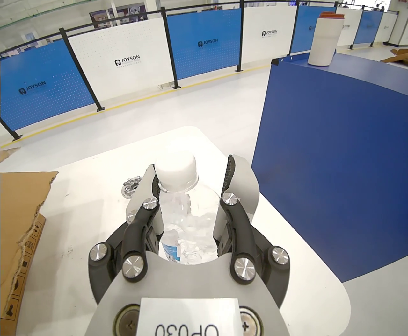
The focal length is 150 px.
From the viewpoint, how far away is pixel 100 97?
2492 mm

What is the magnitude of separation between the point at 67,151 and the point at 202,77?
8.571 ft

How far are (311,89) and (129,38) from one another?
8.950 feet

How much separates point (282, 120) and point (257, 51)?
342.5 cm

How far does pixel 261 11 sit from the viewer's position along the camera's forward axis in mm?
2592

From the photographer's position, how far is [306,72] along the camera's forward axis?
43.6 centimetres

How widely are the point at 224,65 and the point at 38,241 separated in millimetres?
3479

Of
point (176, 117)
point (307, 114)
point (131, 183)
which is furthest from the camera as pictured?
point (176, 117)

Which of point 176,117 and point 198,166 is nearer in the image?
point 198,166

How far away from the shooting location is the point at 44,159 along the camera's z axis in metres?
1.714

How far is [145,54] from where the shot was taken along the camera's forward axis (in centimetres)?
237.6

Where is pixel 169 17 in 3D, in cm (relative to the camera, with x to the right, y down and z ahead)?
(-36.7, -221.6, 218.4)

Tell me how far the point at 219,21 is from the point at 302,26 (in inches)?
85.48

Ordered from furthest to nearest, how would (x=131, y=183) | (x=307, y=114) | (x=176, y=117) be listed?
(x=176, y=117), (x=307, y=114), (x=131, y=183)

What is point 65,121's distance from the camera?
2428 mm

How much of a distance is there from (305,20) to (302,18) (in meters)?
0.073

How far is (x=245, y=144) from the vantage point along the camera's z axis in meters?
1.454

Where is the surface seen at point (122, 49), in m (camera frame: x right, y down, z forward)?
(-1.073, -1.730, 2.229)

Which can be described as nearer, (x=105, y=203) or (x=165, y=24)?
(x=105, y=203)

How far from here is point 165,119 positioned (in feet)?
6.629

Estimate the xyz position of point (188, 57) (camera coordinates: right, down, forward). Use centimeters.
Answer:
(-9.7, -186.3, 262.3)

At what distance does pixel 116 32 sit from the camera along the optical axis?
6.855ft

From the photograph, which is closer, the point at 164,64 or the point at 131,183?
the point at 131,183
